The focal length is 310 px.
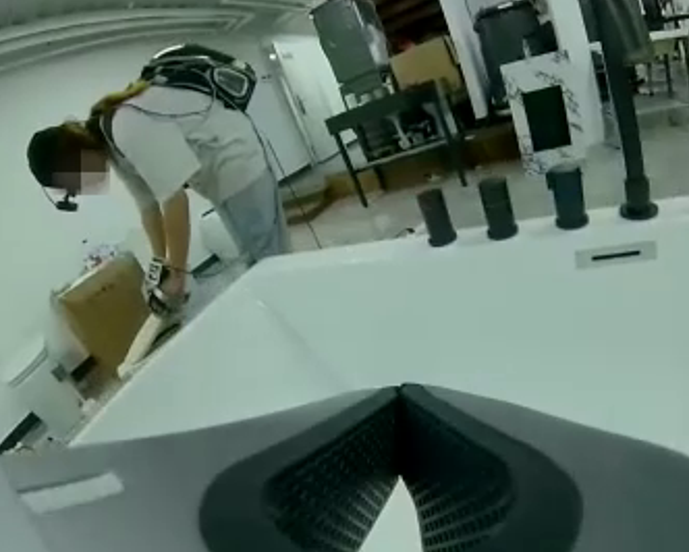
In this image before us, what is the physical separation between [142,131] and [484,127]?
258.0cm

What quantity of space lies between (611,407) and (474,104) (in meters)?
2.753

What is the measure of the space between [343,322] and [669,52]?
2.757m

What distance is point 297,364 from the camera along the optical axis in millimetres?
720

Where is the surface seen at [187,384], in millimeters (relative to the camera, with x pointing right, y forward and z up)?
(-306, 592, -213)

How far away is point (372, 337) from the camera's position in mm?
615

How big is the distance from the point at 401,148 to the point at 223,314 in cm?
241.9

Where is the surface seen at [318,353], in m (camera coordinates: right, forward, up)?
(-0.060, 0.716, -0.176)

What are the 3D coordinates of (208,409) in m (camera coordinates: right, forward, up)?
(-0.271, 0.600, -0.264)

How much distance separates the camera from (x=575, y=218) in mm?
341

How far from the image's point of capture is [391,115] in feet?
7.090

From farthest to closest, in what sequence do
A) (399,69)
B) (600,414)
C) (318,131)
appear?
(318,131) > (399,69) > (600,414)

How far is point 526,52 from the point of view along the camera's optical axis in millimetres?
1643

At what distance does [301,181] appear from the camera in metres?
4.154

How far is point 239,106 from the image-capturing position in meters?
1.094

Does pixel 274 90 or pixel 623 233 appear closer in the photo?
pixel 623 233

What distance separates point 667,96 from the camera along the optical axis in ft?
4.609

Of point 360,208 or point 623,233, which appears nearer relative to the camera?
point 623,233

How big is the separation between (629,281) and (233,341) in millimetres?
722

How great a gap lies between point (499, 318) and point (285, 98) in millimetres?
4773

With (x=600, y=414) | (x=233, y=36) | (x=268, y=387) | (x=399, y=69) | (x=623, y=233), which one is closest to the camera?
(x=623, y=233)

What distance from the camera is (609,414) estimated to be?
414 millimetres

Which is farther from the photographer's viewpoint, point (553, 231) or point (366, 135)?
point (366, 135)
